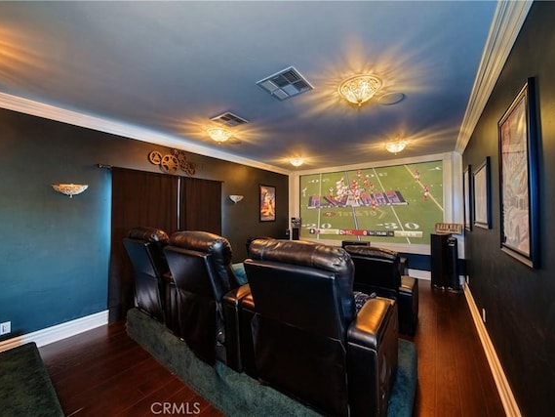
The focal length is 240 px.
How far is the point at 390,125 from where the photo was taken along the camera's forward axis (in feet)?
10.8

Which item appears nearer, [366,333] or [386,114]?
[366,333]

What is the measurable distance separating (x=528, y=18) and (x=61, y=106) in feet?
13.4

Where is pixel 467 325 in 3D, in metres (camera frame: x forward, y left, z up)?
(2.86, -2.30, -1.41)

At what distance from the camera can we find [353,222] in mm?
5848

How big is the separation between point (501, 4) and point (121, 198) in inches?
159

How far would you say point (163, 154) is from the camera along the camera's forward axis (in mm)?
3777

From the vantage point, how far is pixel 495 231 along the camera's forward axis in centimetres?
206

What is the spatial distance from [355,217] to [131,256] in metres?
4.79

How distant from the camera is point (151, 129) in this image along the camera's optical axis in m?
3.43

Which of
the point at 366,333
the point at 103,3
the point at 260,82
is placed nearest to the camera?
the point at 366,333

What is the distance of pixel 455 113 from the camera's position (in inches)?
114

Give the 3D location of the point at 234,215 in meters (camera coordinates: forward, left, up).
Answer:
(5.18, 0.94, -0.15)

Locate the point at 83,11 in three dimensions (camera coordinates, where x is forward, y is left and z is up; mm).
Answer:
(1425, 1166, 1184)

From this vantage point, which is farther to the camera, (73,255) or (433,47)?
(73,255)

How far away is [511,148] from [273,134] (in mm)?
2759

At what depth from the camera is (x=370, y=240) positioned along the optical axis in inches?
221

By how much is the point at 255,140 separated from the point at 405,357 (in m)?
3.43

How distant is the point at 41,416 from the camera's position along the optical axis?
1.44 m

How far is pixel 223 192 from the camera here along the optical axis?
491cm

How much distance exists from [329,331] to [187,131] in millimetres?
3308

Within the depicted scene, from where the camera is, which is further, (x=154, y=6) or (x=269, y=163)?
(x=269, y=163)

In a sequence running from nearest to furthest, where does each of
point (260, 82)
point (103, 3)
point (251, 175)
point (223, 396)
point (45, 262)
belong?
point (103, 3)
point (223, 396)
point (260, 82)
point (45, 262)
point (251, 175)
